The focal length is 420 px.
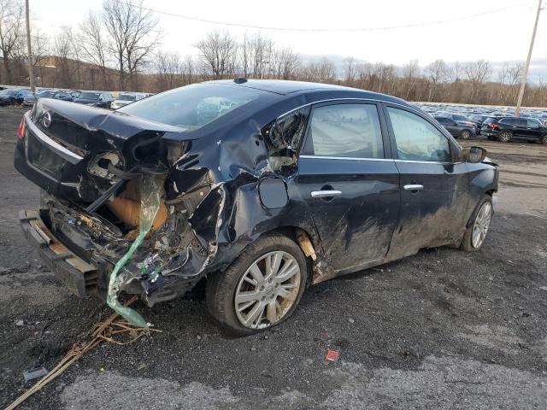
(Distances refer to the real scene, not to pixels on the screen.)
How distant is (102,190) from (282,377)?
168 cm

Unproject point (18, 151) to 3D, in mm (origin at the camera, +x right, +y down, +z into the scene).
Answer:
(-1918, -402, 3176)

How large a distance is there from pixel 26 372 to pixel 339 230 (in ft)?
7.53

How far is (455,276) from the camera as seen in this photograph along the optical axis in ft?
14.9

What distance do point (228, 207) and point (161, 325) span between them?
1.14m

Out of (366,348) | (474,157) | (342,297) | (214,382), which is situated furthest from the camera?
(474,157)

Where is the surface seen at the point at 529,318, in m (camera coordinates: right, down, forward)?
(2.27, 1.00, 3.75)

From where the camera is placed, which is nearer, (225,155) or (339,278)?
(225,155)

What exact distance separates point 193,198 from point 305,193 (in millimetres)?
830

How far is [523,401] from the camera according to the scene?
2623 mm

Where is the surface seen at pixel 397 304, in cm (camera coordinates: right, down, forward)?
(110, 89, 377)

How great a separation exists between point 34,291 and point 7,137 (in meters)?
11.9

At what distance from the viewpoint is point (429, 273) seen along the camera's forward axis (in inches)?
178

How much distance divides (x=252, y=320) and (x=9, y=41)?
67736 millimetres

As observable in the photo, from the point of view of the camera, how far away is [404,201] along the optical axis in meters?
3.79

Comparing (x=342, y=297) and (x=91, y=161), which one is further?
(x=342, y=297)

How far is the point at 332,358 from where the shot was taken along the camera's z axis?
2922 mm

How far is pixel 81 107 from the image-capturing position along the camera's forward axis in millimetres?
3090

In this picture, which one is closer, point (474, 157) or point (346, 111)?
point (346, 111)

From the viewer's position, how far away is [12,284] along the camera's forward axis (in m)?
3.51

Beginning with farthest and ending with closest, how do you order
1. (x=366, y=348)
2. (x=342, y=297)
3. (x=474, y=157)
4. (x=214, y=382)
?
(x=474, y=157) → (x=342, y=297) → (x=366, y=348) → (x=214, y=382)

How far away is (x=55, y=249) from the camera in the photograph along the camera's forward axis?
2.86 metres

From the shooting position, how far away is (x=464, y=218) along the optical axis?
4.81m
